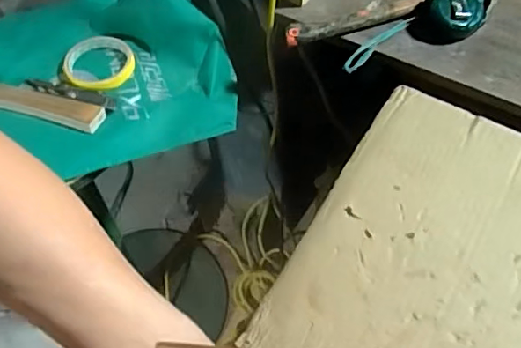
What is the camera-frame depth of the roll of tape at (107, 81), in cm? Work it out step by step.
Edge pixels: (62, 63), (135, 63)
Real size parallel to the image plane: about 9.7 cm
Apparent size = 135 - 62 = 73 px
Focal length: about 560 px
Distance from the camera = focal length * real size / apparent size = 560 * 9.7 / 73 = 74.4 cm
